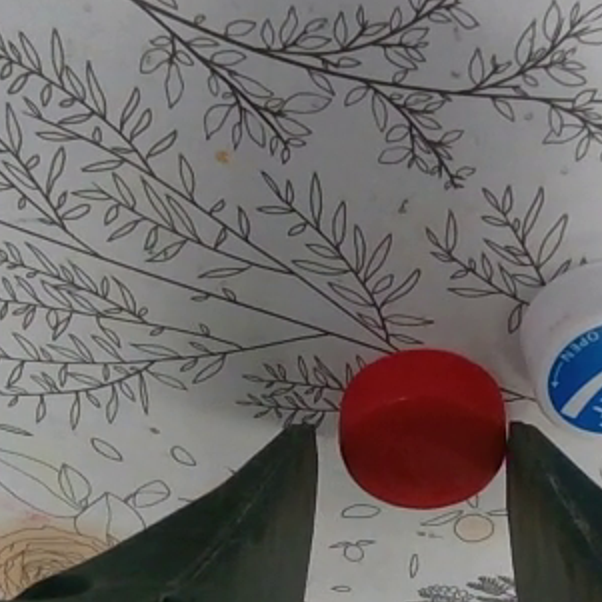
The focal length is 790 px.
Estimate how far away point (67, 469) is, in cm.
16.4
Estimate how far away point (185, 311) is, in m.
0.141
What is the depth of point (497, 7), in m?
0.112
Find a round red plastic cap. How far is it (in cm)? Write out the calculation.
Location: (425, 413)
Opposite edges: (341, 429), (505, 429)
Apparent size = 505 − 341 = 164 px
Real size ≈ 2.9 cm
Depth = focal length × real size / apparent size = 790 × 2.9 / 164 = 14.0 cm
